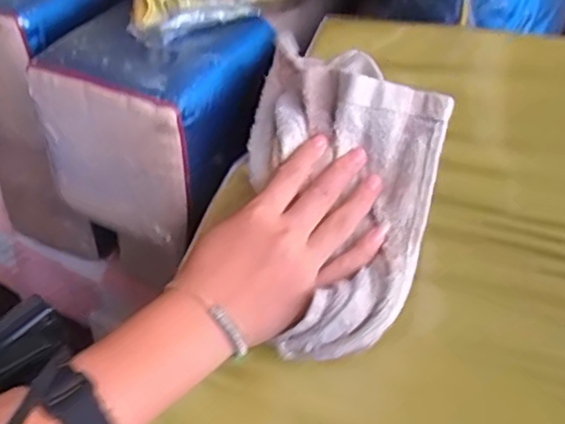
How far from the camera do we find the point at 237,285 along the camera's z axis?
1.228 feet

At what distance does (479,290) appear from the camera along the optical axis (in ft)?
1.239

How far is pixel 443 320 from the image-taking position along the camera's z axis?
1.235 ft

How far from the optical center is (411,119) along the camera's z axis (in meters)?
0.438

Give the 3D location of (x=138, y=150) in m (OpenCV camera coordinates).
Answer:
(-0.111, -0.048, 0.481)

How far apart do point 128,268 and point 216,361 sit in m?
0.388

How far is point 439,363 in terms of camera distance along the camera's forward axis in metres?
0.367

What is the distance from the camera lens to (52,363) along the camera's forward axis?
32.0 centimetres

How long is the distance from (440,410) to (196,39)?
0.334 m

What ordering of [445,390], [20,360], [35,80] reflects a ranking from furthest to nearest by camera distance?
1. [35,80]
2. [445,390]
3. [20,360]

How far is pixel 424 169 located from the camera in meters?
0.420

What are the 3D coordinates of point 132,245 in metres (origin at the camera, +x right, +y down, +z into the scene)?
(-0.170, 0.038, 0.706)

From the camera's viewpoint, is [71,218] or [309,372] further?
[71,218]

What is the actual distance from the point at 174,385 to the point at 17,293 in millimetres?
600

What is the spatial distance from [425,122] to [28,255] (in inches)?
23.33

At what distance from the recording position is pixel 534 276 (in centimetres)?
37.1

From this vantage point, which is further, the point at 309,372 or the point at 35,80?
the point at 35,80

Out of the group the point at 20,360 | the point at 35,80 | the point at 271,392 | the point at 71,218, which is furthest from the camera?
the point at 71,218

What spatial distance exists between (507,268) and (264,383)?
0.160 m

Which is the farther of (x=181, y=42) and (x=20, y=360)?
(x=181, y=42)

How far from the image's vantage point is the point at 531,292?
36.9 cm

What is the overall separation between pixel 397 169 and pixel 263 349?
5.73 inches

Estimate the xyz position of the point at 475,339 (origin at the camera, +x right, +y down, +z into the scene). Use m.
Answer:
(0.104, 0.070, 0.367)
